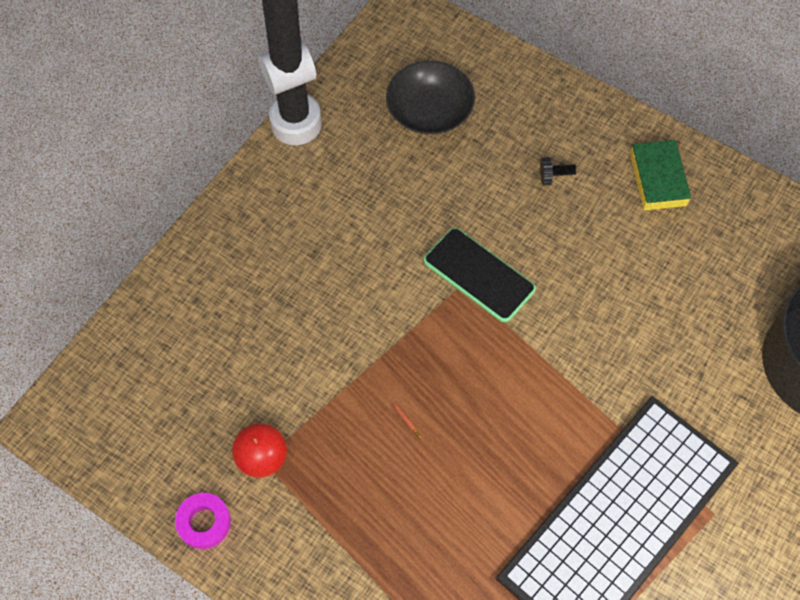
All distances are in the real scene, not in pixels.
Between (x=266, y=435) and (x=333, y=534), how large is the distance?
0.142 m

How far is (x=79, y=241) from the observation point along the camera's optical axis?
84.74 inches

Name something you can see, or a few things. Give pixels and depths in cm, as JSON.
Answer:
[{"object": "keyboard", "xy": [621, 512], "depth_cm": 126.7}, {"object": "bowl", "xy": [430, 97], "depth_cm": 154.4}]

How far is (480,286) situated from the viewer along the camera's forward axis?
140.6 centimetres

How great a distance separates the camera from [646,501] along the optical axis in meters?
1.273

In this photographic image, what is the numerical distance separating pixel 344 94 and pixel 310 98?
6.6 cm

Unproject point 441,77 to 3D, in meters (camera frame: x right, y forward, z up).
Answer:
(0.060, 1.546, 0.320)

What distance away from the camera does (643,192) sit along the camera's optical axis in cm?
145.8

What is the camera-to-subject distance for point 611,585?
4.048ft

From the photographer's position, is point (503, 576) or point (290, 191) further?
point (290, 191)

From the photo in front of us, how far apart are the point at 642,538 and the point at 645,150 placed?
53.6 centimetres

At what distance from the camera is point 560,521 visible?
1.263 meters

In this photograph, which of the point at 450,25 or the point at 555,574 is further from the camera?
the point at 450,25

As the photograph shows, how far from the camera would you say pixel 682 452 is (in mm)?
1298

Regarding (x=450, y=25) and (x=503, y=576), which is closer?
(x=503, y=576)

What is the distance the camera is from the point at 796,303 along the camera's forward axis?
1.373 m

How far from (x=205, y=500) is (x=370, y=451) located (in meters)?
0.206

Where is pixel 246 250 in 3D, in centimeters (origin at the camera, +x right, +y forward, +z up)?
(-20.6, 144.4, 6.6)
